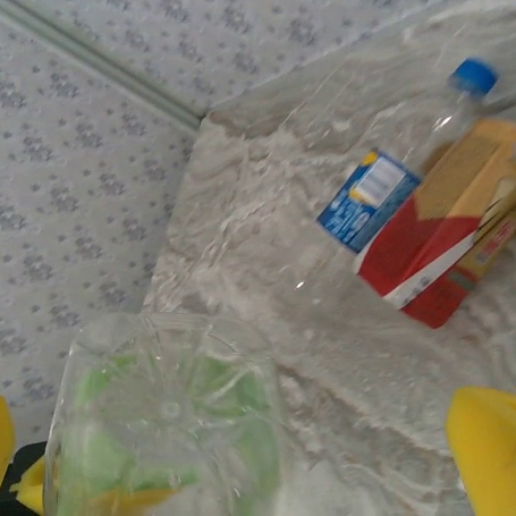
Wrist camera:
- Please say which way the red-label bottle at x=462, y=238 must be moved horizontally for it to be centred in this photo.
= left
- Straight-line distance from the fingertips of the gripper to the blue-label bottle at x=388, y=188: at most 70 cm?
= Yes
